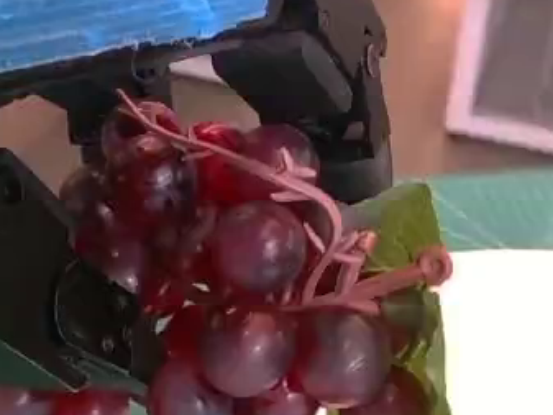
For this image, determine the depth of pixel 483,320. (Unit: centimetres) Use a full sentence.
The distance from the camera to pixel 483,320 is 35.0 centimetres.

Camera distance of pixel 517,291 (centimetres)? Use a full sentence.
The z-distance from the camera to pixel 517,291 is 34.4 centimetres.

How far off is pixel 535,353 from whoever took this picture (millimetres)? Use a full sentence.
The z-distance from the camera to pixel 535,353 is 351 millimetres.

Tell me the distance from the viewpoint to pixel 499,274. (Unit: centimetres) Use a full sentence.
The camera sees pixel 499,274 at a depth of 33.9 centimetres.

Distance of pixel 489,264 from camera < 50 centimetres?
Yes

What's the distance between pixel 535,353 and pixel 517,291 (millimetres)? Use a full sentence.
In the real scene, pixel 535,353 and pixel 517,291 are separated by 37 millimetres, point to point.

